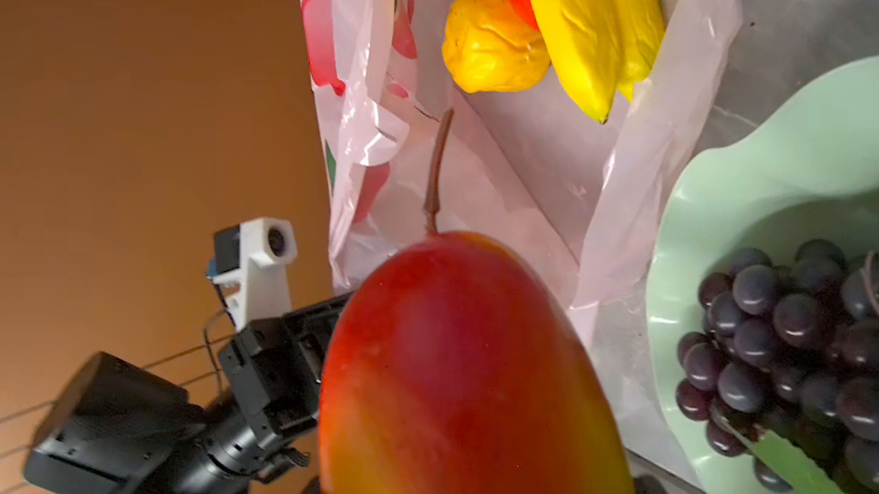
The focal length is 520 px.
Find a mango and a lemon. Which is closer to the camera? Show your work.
Mango: pixel (476, 447), depth: about 7.1 cm
Lemon: pixel (493, 44), depth: about 33.5 cm
Comparison: 7.1 < 33.5
Closer to the camera: mango
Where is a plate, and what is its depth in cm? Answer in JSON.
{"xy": [853, 135], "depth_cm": 17.7}
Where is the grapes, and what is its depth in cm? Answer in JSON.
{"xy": [804, 334], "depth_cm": 18.1}
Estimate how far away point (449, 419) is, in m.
0.07
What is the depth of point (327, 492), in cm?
7.9
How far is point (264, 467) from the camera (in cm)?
34.2
